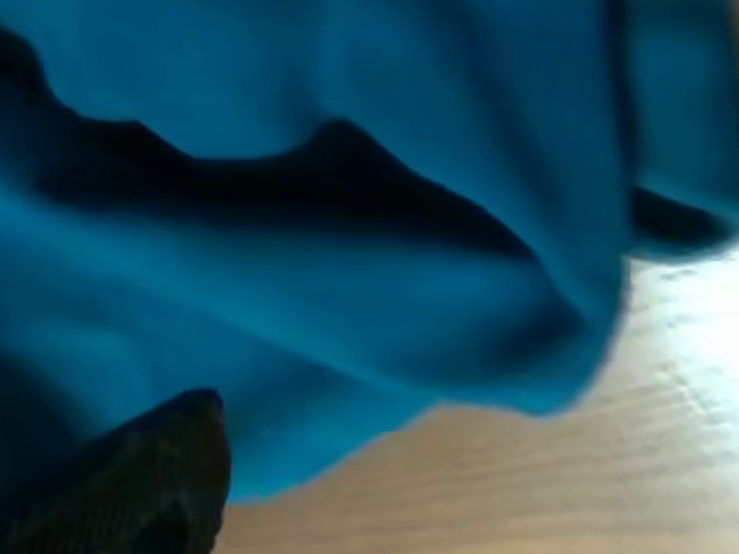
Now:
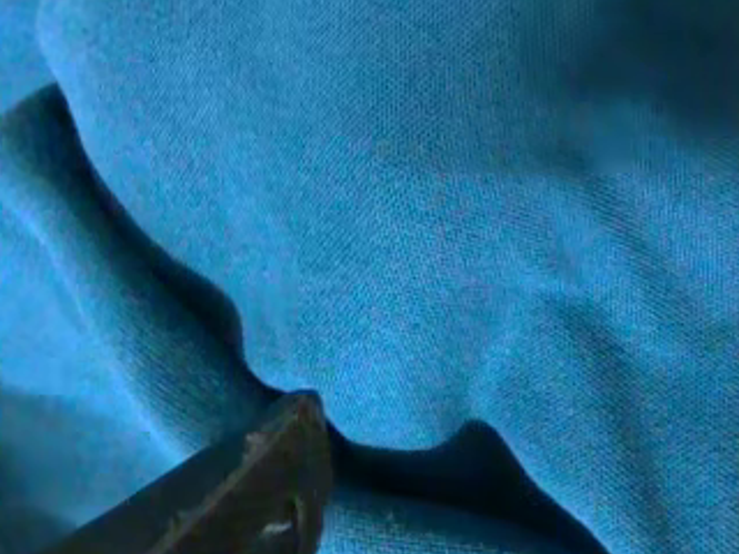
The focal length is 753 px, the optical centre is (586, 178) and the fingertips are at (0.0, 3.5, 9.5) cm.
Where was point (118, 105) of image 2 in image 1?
out of view
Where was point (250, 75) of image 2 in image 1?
out of view
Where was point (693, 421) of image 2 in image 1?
[555, 62]
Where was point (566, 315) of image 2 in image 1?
out of view
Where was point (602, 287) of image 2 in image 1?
out of view
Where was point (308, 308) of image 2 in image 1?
[107, 21]
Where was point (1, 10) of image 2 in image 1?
out of view
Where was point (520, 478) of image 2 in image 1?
[390, 165]
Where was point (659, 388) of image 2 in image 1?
[514, 34]
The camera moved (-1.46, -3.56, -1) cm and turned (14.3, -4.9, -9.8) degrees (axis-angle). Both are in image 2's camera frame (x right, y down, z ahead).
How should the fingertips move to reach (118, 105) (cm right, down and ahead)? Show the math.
Match in image 1: out of view, so can't triangulate
Depth ≈ 17.1 cm
Right of the camera = (x - centre x) · depth / focal length = (118 - 586) · 17.1 / 753 = -10.6 cm
Down from the camera = (y - centre y) · depth / focal length = (105 - 178) · 17.1 / 753 = -1.7 cm
Offset = (right, down, depth) - fingertips = (-10.6, -1.7, 17.1) - (0.0, 3.5, 9.5) = (-10.6, -5.2, 7.6) cm
Between the fingers? no
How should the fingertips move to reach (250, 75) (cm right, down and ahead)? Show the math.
Match in image 1: out of view, so can't triangulate
Depth ≈ 15.4 cm
Right of the camera = (x - centre x) · depth / focal length = (250 - 586) · 15.4 / 753 = -6.9 cm
Down from the camera = (y - centre y) · depth / focal length = (75 - 178) · 15.4 / 753 = -2.1 cm
Offset = (right, down, depth) - fingertips = (-6.9, -2.1, 15.4) - (0.0, 3.5, 9.5) = (-6.9, -5.6, 5.9) cm
Between the fingers? no
